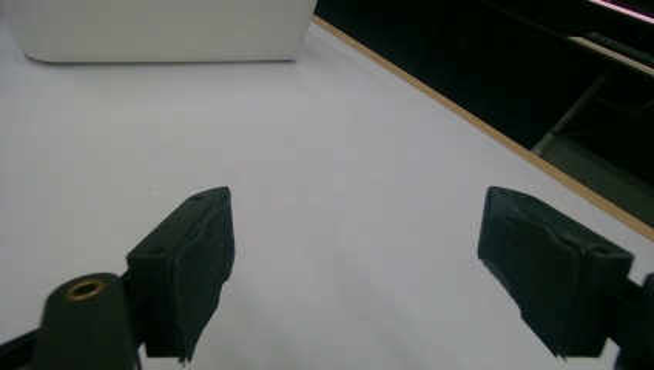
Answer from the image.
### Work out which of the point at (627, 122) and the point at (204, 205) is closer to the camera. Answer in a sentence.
It looks like the point at (204, 205) is nearer.

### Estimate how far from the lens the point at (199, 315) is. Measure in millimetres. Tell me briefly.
Close to 73 mm.

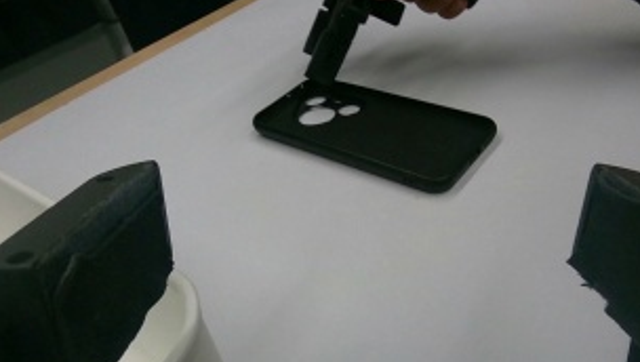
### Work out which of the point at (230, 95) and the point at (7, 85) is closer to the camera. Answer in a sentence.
It looks like the point at (230, 95) is nearer.

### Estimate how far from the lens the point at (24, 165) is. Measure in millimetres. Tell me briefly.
Close to 387 mm.

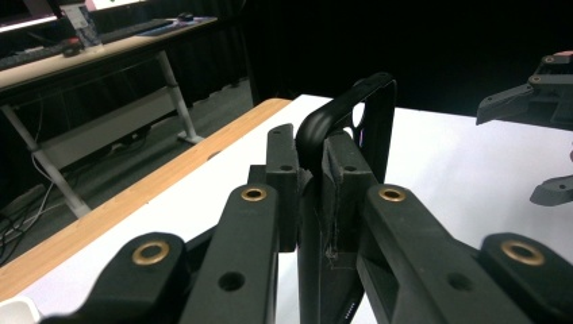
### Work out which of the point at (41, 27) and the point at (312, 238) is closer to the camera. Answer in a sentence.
It looks like the point at (312, 238) is nearer.

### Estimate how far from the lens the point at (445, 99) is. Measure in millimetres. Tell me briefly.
Close to 1103 mm.

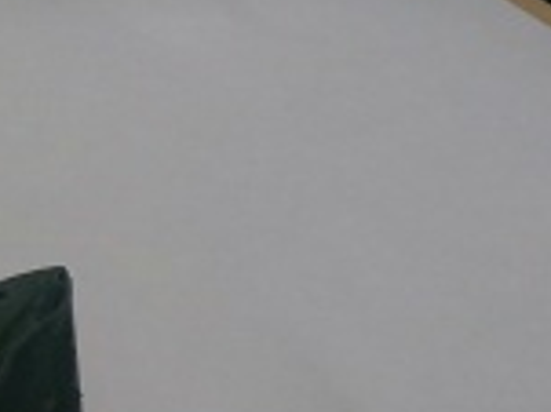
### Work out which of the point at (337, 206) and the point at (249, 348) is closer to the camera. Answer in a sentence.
It looks like the point at (249, 348) is nearer.

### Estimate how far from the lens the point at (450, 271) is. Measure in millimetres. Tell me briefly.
Close to 253 mm.

